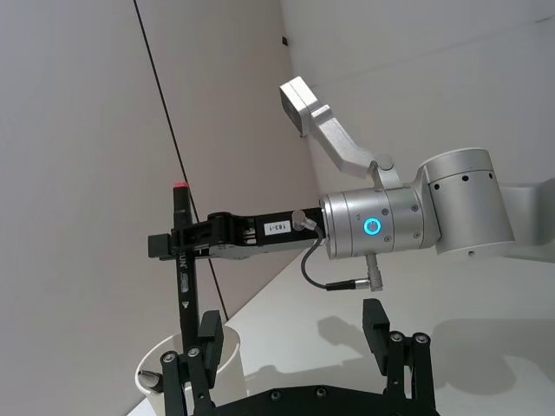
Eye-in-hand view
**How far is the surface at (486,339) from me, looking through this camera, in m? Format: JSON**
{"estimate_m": 0.401}

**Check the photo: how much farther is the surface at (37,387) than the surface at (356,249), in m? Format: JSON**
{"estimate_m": 0.049}

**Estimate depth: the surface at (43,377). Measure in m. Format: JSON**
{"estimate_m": 0.323}

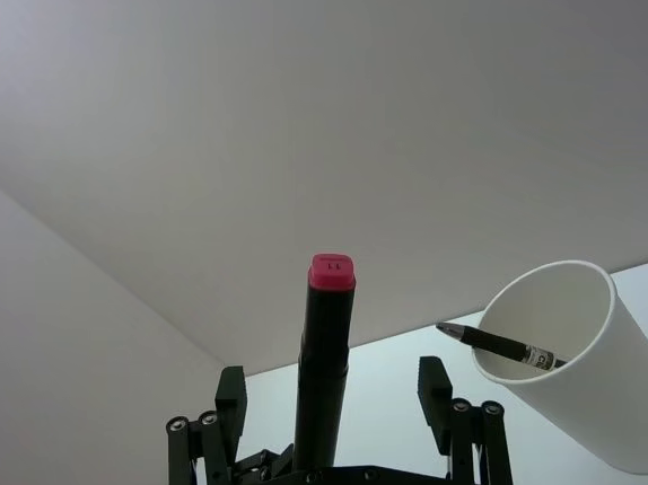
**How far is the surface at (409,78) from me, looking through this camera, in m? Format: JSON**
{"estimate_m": 0.341}

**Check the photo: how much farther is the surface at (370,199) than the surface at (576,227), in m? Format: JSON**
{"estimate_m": 0.072}

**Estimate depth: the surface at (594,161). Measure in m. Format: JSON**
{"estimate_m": 0.329}

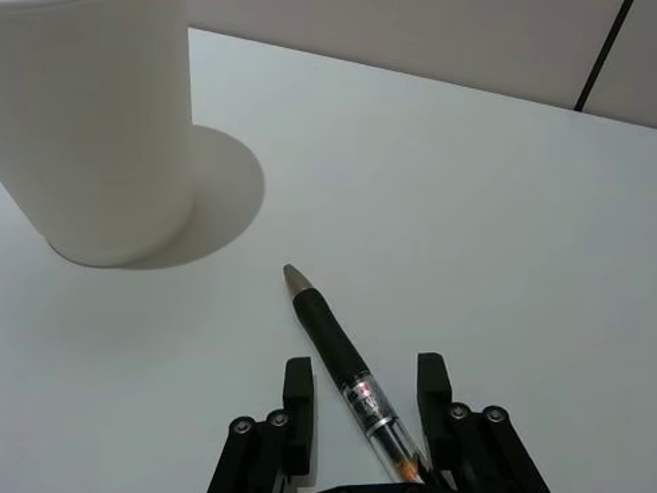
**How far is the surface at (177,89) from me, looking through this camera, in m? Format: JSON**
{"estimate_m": 0.174}

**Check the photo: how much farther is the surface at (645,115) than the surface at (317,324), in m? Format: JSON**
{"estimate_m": 0.095}

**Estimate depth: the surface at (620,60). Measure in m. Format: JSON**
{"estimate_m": 0.272}

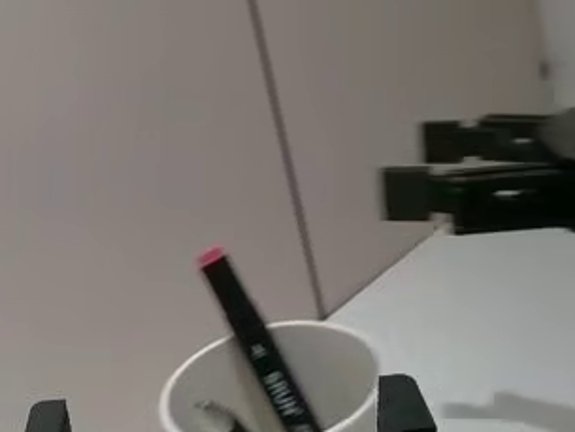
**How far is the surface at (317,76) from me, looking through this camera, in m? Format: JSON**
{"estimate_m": 0.532}

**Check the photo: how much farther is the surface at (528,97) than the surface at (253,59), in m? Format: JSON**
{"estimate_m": 0.314}

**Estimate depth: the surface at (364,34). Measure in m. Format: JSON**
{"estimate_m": 0.570}

